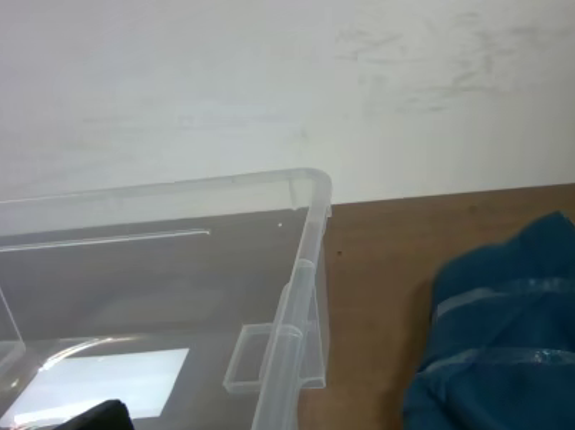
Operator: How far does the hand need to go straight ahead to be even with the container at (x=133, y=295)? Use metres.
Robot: approx. 0.268 m
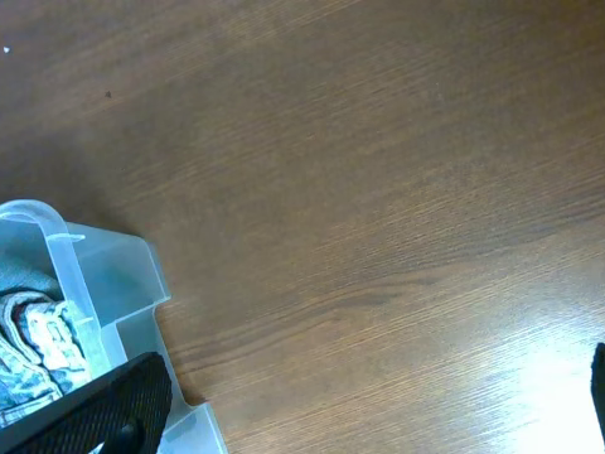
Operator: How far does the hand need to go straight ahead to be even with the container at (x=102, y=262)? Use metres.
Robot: approx. 0.181 m
